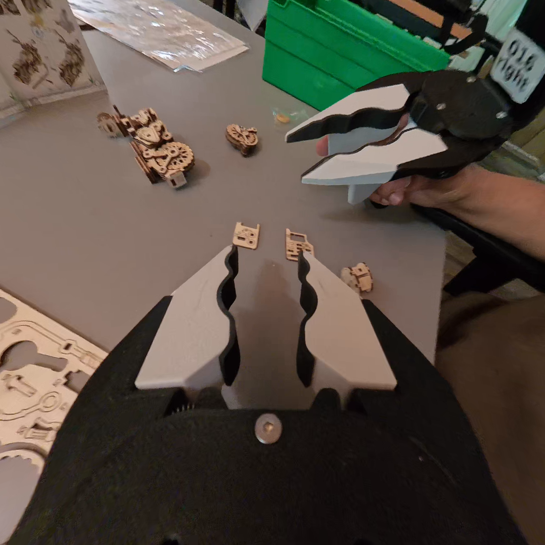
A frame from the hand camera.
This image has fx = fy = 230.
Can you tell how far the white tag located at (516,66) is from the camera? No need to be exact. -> Around 0.16 m
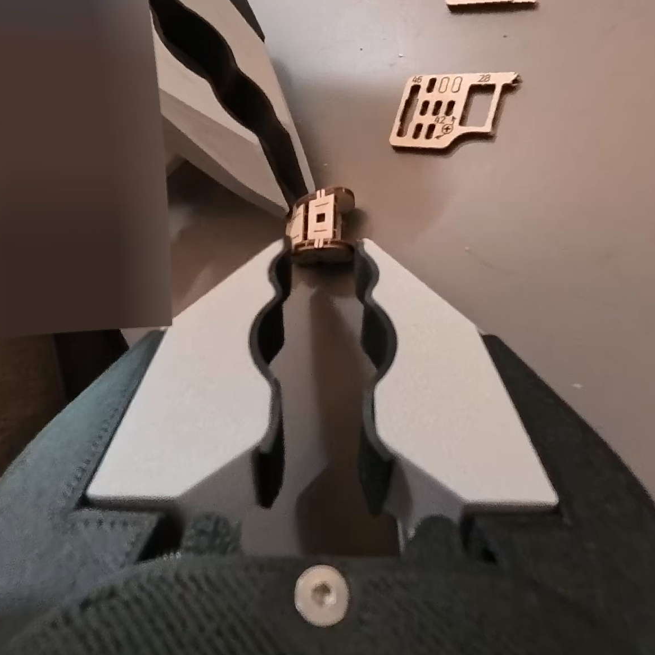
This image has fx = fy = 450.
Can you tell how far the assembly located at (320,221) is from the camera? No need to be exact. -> Around 0.15 m
